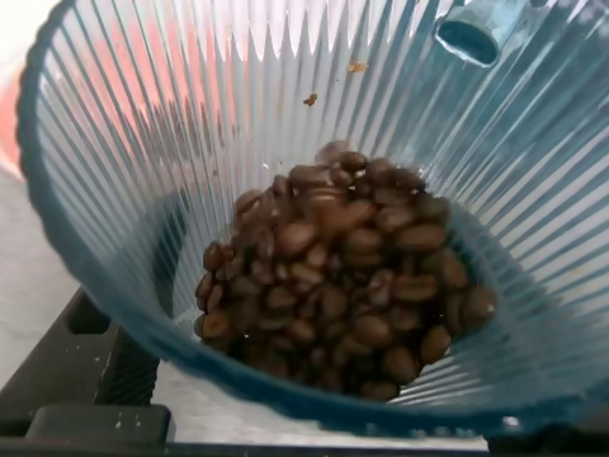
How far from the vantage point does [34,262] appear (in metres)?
0.285

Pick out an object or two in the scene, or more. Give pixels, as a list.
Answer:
- cup wall [58, 140]

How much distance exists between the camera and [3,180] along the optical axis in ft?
1.012

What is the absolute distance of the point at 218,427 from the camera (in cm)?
25.4

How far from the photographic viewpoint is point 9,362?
0.824ft

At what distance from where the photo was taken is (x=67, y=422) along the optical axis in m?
0.059

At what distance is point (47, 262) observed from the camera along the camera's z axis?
0.940 feet

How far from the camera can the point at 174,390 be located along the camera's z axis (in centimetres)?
26.0

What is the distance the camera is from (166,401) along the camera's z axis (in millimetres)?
257
